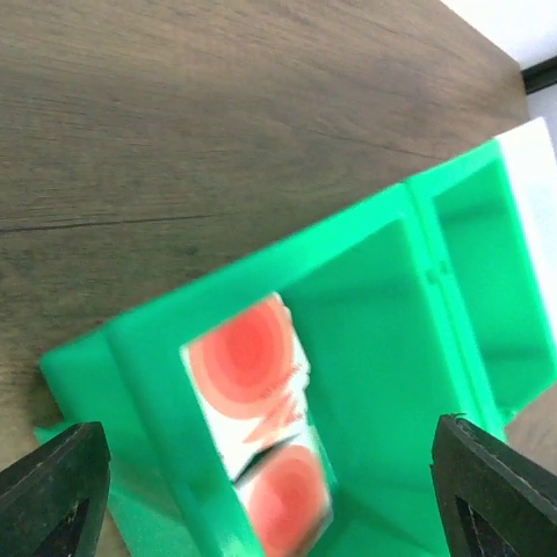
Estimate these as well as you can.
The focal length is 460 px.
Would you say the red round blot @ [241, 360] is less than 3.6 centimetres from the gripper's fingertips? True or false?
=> false
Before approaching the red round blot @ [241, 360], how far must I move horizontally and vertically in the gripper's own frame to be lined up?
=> 1.1 centimetres to the left, 2.8 centimetres down
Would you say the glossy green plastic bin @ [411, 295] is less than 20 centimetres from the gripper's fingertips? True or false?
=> true
